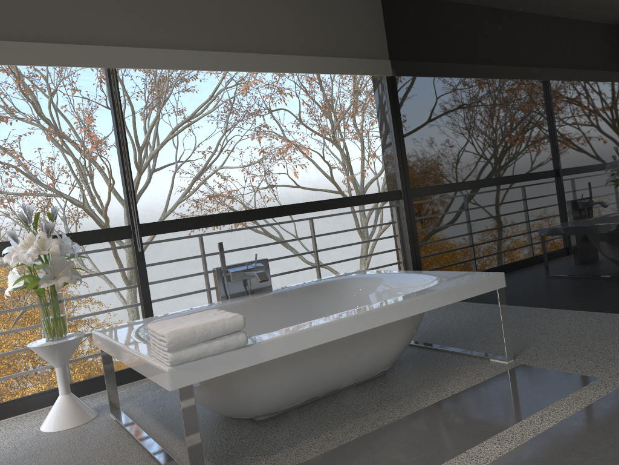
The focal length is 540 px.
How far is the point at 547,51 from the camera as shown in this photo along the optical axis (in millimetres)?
3848

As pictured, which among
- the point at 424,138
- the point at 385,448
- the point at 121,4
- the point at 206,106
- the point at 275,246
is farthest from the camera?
the point at 206,106

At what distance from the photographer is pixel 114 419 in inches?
118

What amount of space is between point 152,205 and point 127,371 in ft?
6.74

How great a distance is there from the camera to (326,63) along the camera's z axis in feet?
15.6

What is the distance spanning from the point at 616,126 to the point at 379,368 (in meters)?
2.25

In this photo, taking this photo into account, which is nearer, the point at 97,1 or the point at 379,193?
the point at 97,1

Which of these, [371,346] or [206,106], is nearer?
[371,346]

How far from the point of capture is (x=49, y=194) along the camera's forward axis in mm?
15797

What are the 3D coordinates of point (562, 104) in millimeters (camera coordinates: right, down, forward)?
(1799, -871, 3813)

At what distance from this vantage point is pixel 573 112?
3756 mm

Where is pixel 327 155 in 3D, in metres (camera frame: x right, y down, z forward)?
(0.22, -0.89, 6.63)

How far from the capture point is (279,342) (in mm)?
2200

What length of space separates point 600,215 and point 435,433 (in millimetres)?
2270

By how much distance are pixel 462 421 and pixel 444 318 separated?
2.02 metres

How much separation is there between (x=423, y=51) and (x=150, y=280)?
3.33 m

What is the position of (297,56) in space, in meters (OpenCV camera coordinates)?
(-0.11, -1.46, 4.58)

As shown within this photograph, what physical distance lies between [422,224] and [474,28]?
1.78m

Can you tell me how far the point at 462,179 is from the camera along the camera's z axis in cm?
464

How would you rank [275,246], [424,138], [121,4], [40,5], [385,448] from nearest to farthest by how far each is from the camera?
[385,448] < [40,5] < [121,4] < [424,138] < [275,246]

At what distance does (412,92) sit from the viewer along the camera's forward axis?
4.99 meters

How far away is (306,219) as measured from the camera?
7.91 meters

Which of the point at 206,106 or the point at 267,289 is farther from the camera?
the point at 206,106
